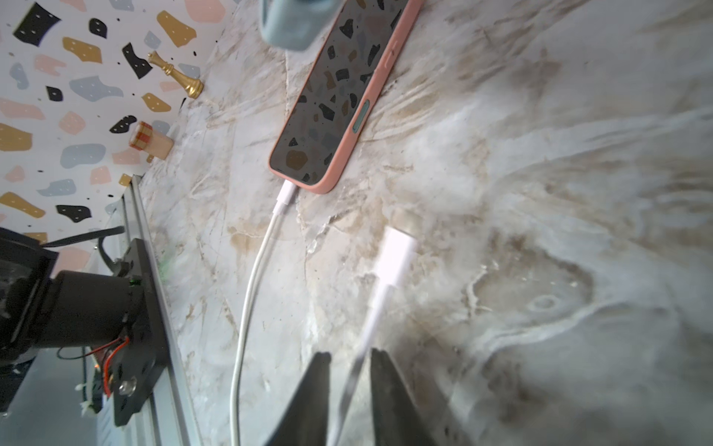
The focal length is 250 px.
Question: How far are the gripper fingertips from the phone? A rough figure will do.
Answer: 168 mm.

